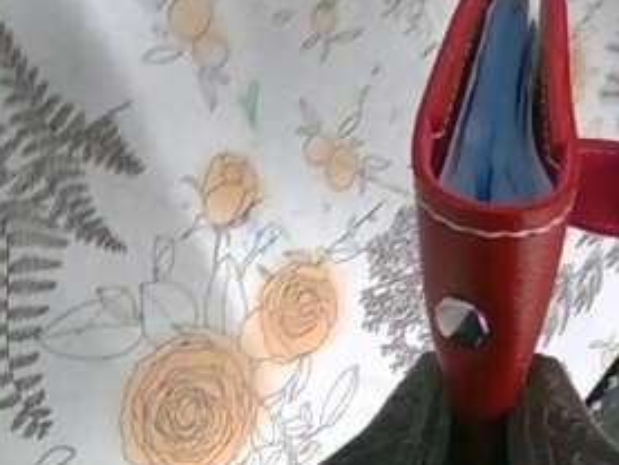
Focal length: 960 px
> Give me the depth of point (x=584, y=206). I need it in centimeters.
It's roughly 18.4 centimeters from the lens.
> dist point (x=289, y=27) to point (x=233, y=150)? I need it in centimeters.
~3.9 centimeters
> checking depth order, point (x=591, y=298) or point (x=56, y=148) nearer the camera?
Point (x=56, y=148) is closest.
> Find out if point (x=289, y=27) is farther than 12 centimeters from the camera
Reply YES or NO.
YES
> I'm checking: point (x=166, y=86) further than 10 centimeters from the camera? Reply YES or NO.
YES
> At what distance from the camera does point (x=233, y=150) appear? I need it in centimeters.
About 25.9 centimeters.
